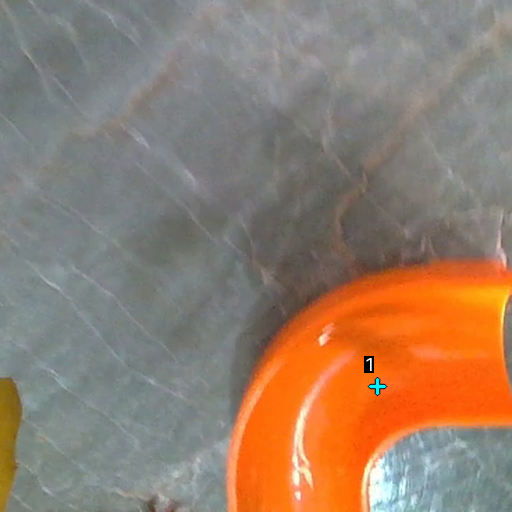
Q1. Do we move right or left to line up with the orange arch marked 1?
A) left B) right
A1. B) right

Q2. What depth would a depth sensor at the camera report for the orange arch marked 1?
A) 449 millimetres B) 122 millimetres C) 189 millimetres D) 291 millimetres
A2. B) 122 millimetres

